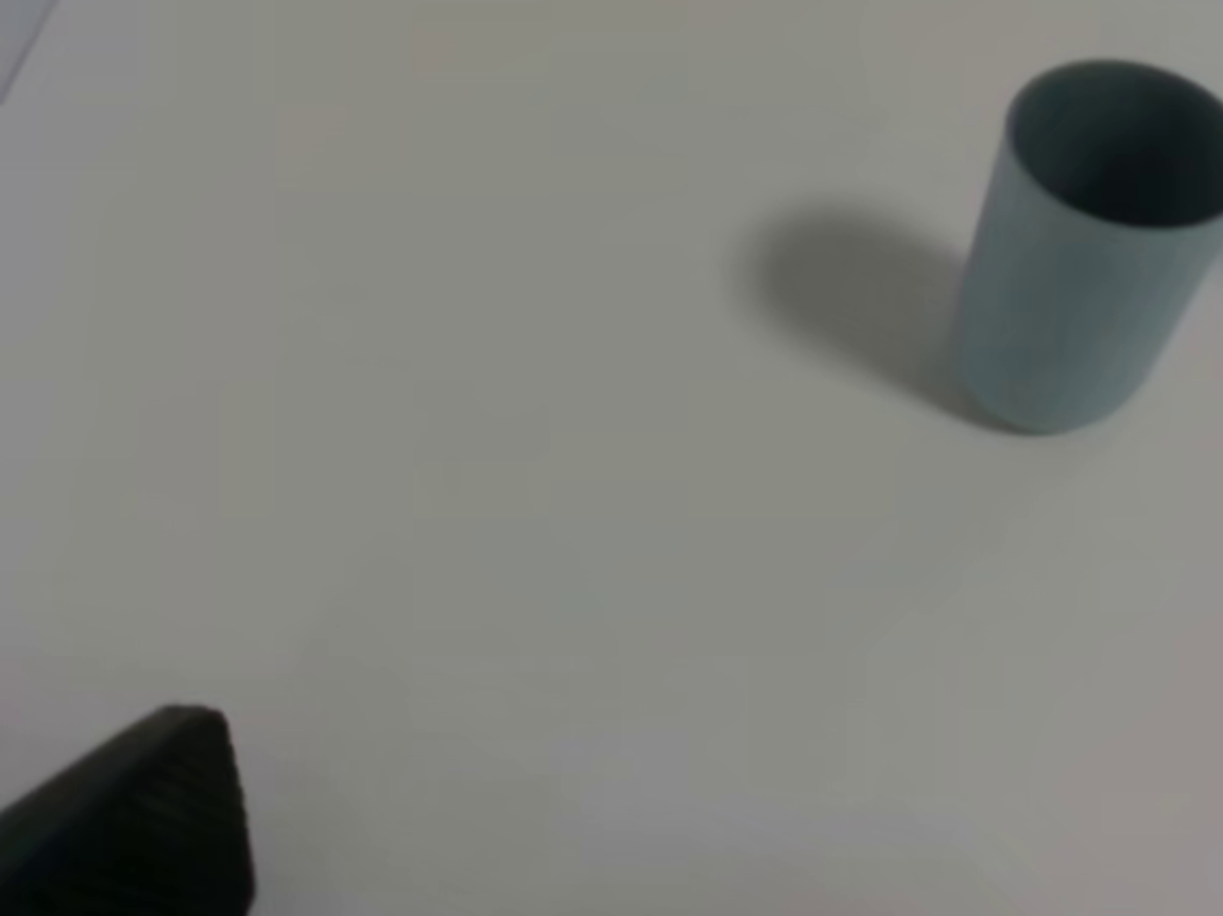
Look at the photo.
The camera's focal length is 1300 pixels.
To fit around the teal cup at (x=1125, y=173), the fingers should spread 6 centimetres.
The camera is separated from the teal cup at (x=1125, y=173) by 36 centimetres.
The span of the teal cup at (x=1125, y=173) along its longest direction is 10 centimetres.
